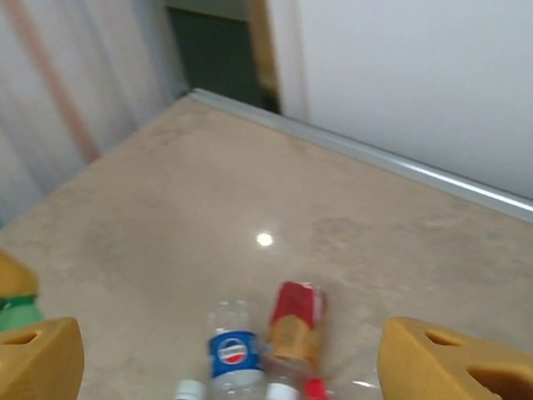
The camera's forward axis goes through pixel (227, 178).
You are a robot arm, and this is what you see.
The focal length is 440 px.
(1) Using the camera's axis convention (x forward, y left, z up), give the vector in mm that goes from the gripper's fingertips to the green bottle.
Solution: (232, 156, -66)
